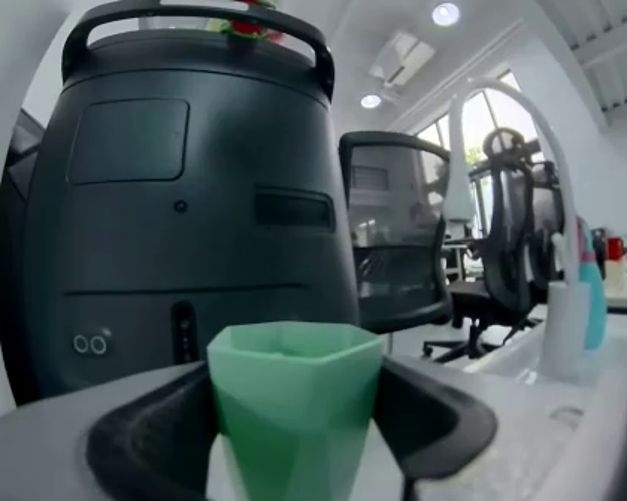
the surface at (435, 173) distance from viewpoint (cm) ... 73.3
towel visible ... 0
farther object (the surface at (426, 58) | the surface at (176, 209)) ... surface at (426, 58)
